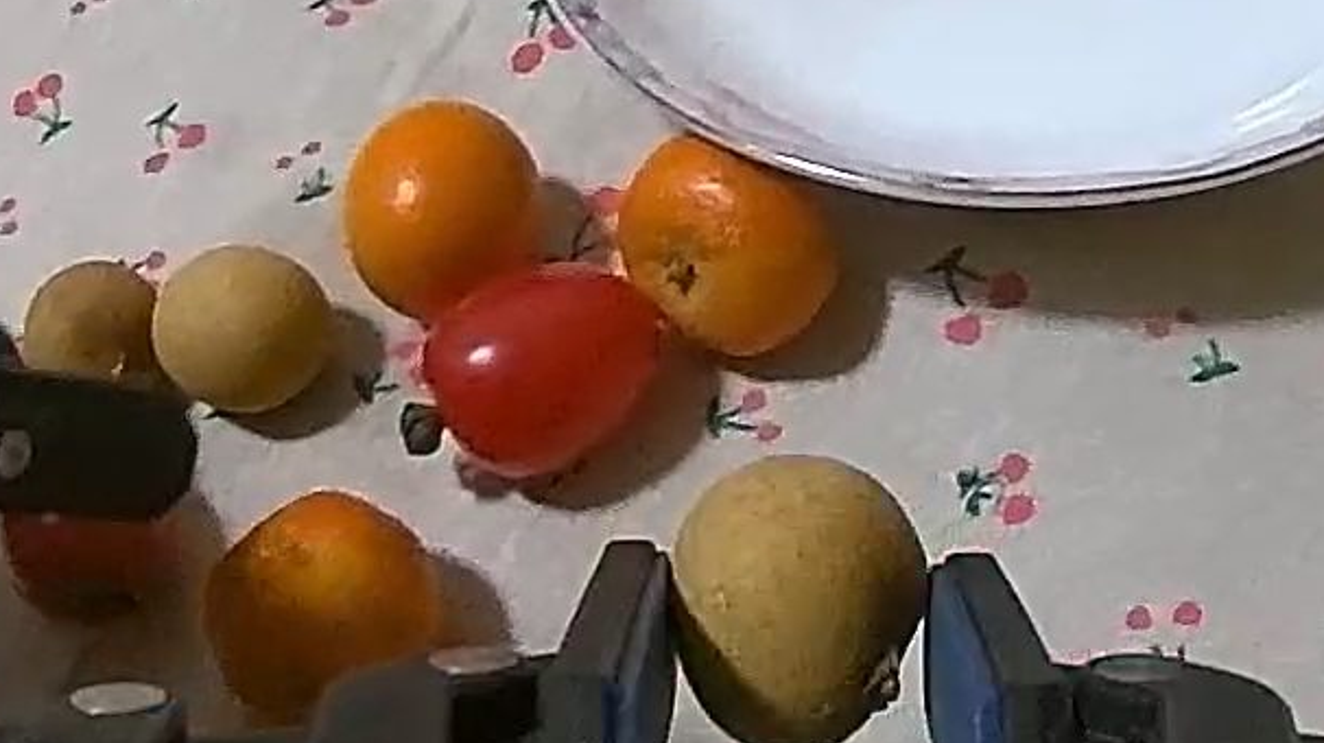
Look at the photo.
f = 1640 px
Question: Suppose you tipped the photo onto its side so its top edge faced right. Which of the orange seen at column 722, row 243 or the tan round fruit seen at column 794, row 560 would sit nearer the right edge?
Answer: the orange

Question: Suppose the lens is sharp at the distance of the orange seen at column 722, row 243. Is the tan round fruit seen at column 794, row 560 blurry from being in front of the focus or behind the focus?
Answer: in front of the focus

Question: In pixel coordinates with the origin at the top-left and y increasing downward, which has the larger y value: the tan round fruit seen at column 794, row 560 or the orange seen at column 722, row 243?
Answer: the tan round fruit

